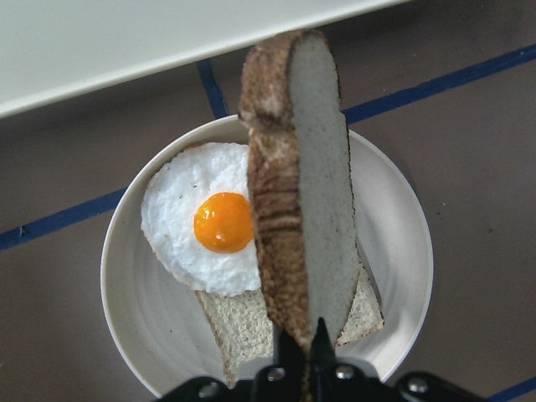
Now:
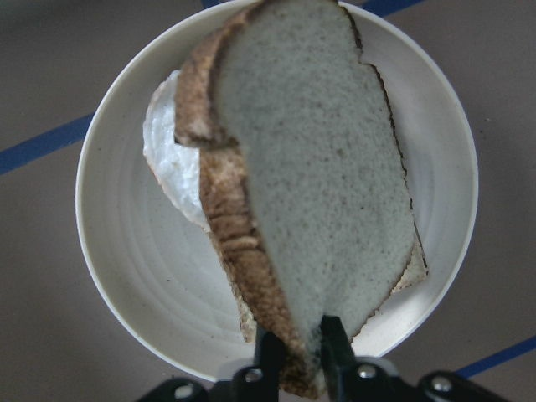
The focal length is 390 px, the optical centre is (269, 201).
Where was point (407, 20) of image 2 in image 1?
[372, 124]
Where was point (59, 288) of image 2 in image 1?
[76, 335]
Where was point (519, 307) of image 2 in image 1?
[477, 364]
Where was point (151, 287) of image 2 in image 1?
[155, 337]
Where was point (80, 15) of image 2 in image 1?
[115, 116]
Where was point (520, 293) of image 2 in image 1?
[477, 351]
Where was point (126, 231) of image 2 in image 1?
[139, 288]
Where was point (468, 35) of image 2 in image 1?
[422, 136]
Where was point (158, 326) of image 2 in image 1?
[160, 371]
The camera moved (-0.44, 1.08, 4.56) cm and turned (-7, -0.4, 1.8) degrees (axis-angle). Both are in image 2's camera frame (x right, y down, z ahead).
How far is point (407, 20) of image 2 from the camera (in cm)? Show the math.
In image 1: (372, 124)
Lens distortion: small
Corrected for the turn = (372, 124) rotated by (7, 0.4, -1.8) degrees = (375, 69)
Parallax in y = 69 - 20 = 49 px
Pixels from centre = 69 - 201 = -132 px
Depth = (focal length * move down - pixels from centre * move ahead) / parallax = (390 * 1.08 - (-132) * 4.56) / 49 = (421.2 - (-601.92)) / 49 = 1023.12 / 49 = 20.9 cm
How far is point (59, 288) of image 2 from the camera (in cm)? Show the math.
In image 1: (76, 335)
Lens distortion: small
Corrected for the turn = (76, 335) rotated by (7, 0.4, -1.8) degrees = (89, 289)
Parallax in x = 89 - 59 = 30 px
Pixels from centre = 89 - 269 = -180 px
Depth = (focal length * move right - pixels from centre * move ahead) / parallax = (390 * (-0.44) - (-180) * 4.56) / 30 = (-171.6 - (-820.8)) / 30 = 649.2 / 30 = 21.6 cm
